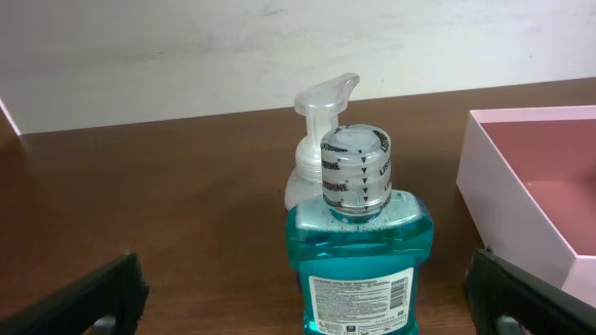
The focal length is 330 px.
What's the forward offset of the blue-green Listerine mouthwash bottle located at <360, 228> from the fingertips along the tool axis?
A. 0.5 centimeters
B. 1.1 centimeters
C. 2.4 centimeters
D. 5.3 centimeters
D.
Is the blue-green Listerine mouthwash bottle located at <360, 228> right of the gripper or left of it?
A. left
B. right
B.
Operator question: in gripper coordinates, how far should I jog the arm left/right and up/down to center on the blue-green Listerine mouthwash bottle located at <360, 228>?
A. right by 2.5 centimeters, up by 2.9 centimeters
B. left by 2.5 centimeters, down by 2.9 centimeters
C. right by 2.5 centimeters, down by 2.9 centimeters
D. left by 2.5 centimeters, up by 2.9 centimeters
C.
